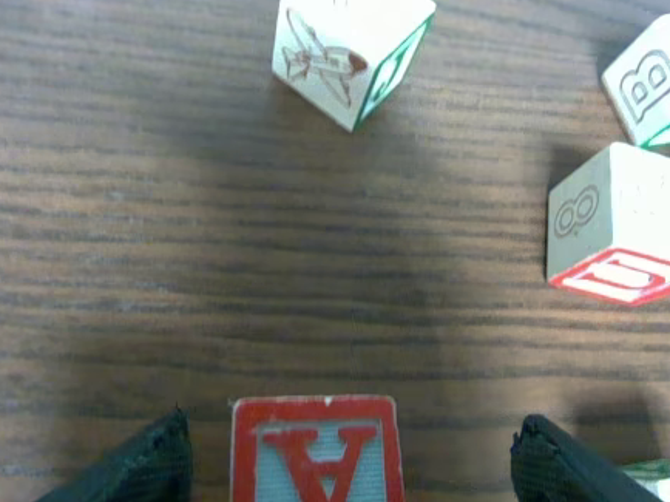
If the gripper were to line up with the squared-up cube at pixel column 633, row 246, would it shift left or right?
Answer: That's right.
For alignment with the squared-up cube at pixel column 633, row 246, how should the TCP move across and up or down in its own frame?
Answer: The gripper should go 0.068 m right and 0.024 m up.
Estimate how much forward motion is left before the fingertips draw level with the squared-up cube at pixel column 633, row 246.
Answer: Approximately 0.038 m.
